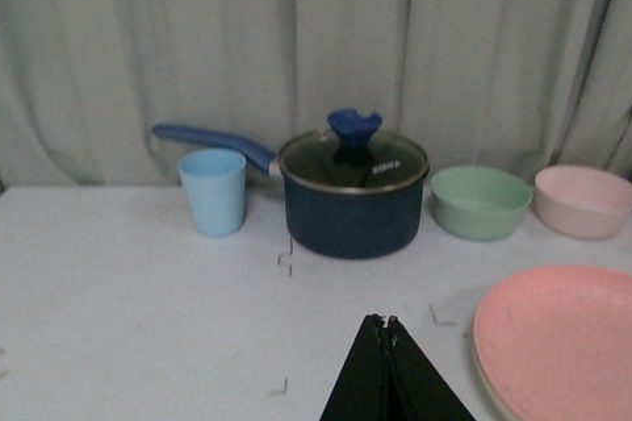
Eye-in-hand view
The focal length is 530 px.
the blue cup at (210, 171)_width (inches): 2.5
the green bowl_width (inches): 4.3
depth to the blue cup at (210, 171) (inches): 24.4
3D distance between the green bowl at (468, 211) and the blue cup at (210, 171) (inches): 11.8
